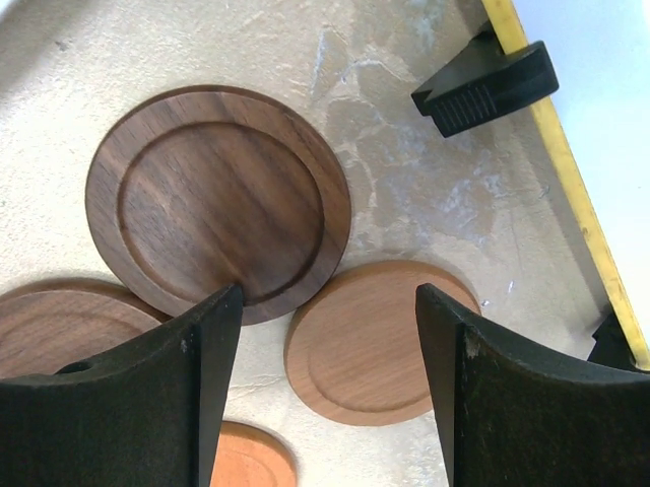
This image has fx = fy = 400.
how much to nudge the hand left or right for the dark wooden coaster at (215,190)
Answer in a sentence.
The left/right gap between the gripper fingers and the dark wooden coaster at (215,190) measures 4cm to the left.
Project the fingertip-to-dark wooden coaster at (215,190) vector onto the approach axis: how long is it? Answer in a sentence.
The fingertips would draw level with the dark wooden coaster at (215,190) after a forward move of 2cm.
